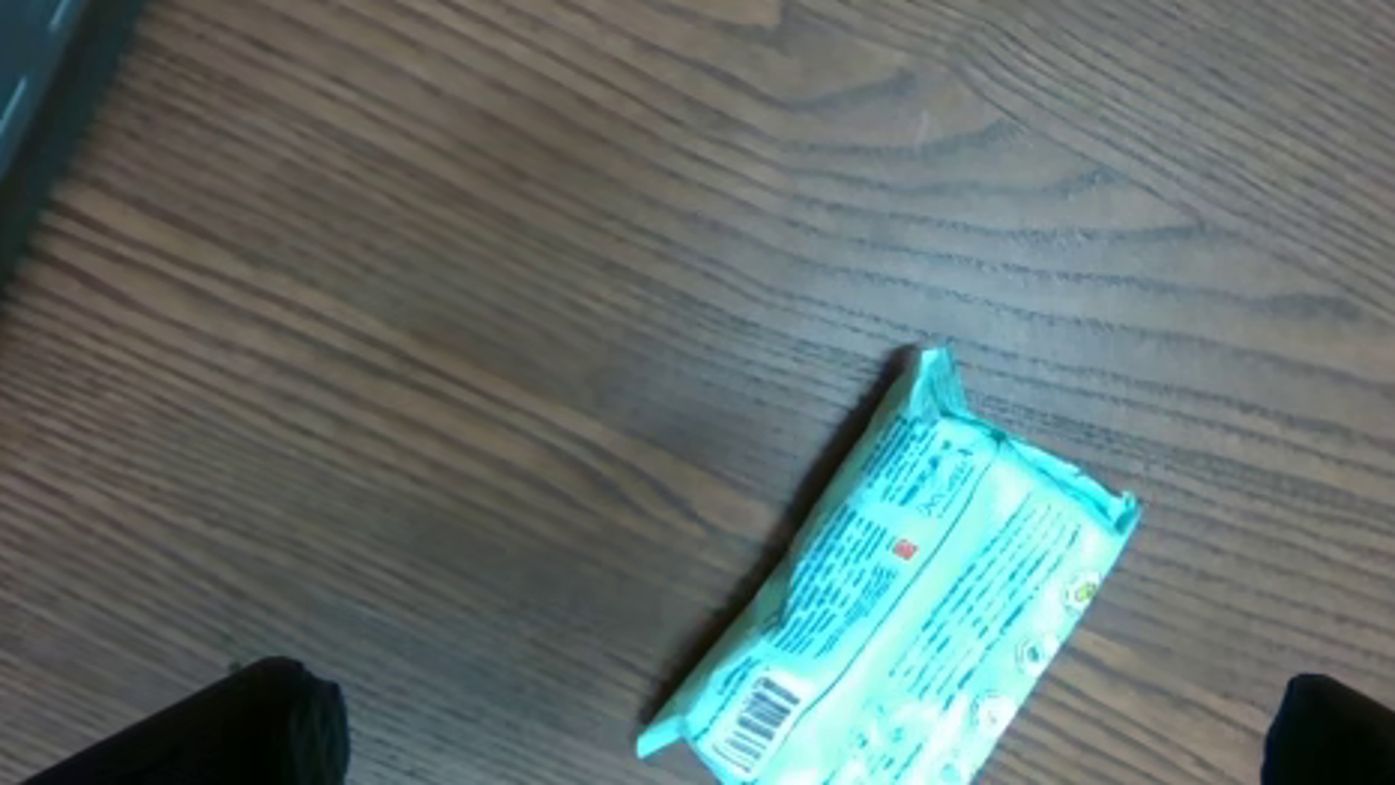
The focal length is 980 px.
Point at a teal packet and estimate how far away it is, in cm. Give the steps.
Location: (848, 699)
Opposite edges: (791, 551), (1015, 712)
Apparent size = sqrt((1015 - 791)**2 + (712 - 551)**2) = 276 px
True size ~ 7.0 cm
Depth = focal length * true size / apparent size = 980 * 7.0 / 276 = 24.9 cm
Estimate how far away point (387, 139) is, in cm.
25.0
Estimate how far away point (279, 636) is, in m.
0.25
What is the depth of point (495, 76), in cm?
25.3
